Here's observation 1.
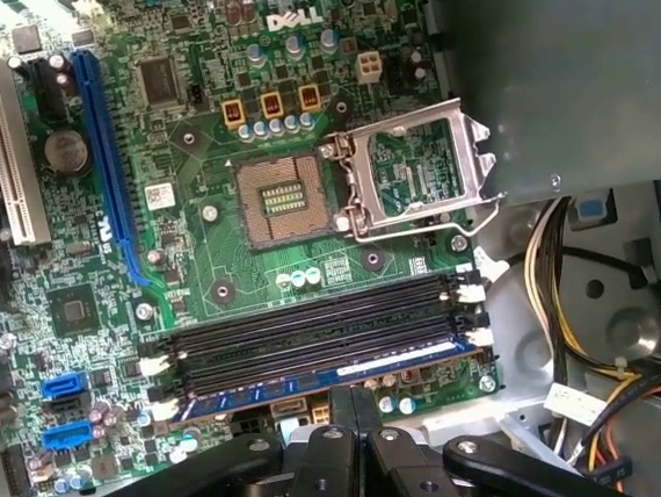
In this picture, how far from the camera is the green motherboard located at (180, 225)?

I'd estimate 219 mm.

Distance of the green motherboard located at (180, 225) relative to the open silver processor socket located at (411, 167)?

That's roughly 116 mm.

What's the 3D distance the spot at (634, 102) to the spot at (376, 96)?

Best guess: 124 mm.

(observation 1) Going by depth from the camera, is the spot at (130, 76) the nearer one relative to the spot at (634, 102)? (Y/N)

N

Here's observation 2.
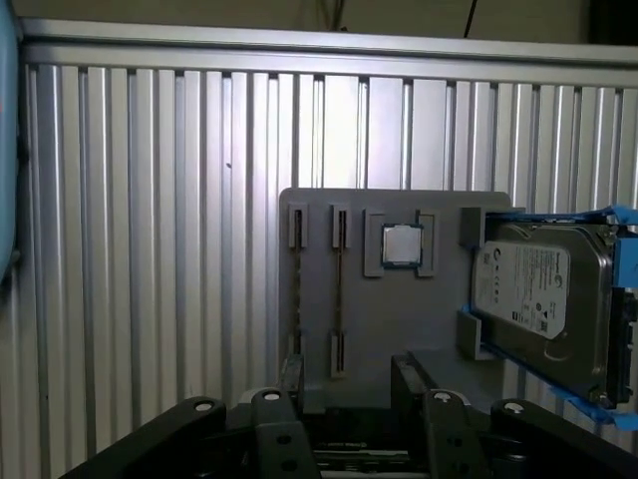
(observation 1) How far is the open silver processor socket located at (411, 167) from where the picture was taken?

About 227 mm from the camera.

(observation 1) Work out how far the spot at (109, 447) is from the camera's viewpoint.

The camera is 218 mm from the spot at (109, 447).

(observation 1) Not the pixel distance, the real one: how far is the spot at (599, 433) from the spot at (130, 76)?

About 275 mm, straight-line.

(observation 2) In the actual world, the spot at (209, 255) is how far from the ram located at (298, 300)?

They're about 87 mm apart.

